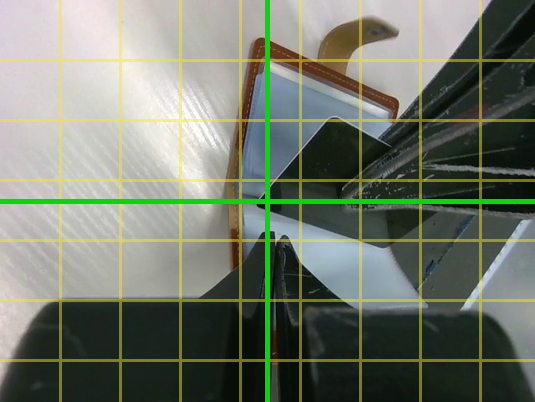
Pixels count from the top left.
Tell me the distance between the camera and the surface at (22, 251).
From the viewpoint of this photo, the surface at (22, 251) is 12.4 cm away.
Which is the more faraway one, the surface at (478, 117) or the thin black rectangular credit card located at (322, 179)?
Of the pair the surface at (478, 117) and the thin black rectangular credit card located at (322, 179), the one farther out is the thin black rectangular credit card located at (322, 179).
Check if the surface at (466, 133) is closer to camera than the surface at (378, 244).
yes
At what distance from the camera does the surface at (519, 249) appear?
The z-distance from the camera to the surface at (519, 249) is 30.9 cm.
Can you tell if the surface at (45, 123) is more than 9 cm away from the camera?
yes
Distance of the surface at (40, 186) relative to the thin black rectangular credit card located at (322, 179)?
A string stretched from the thin black rectangular credit card located at (322, 179) to the surface at (40, 186) would measure 11.1 cm.
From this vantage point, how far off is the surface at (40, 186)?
Along the camera's viewing axis, the surface at (40, 186) is 12.6 cm out.
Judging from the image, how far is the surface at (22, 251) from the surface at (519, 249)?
The vector from the surface at (22, 251) to the surface at (519, 249) has a length of 38.2 cm.
